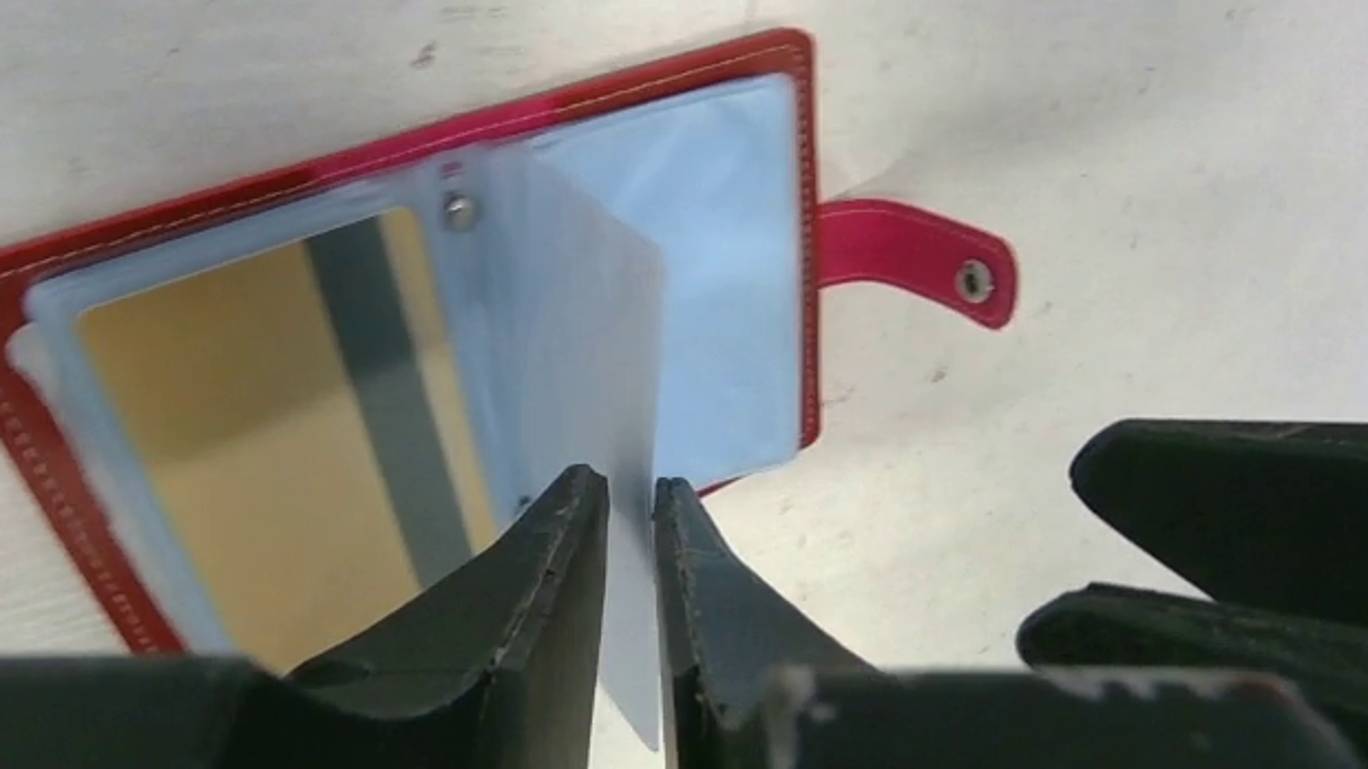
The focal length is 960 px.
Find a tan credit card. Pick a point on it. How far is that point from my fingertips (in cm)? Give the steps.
Where the fingertips would meet: pixel (627, 492), depth ≈ 14.9 cm
Tan credit card: pixel (270, 361), depth ≈ 16.3 cm
Ahead = object depth - fingertip depth = 16.3 - 14.9 = 1.4 cm
Right of the fingertips ≈ -6.1 cm
Down from the fingertips ≈ -2.1 cm
Straight-line distance = sqrt(ahead^2 + right^2 + down^2) = sqrt(1.4^2 + (-6.1)^2 + (-2.1)^2) = 6.6 cm
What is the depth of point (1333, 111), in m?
0.325
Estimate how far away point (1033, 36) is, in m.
0.232
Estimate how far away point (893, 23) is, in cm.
20.8
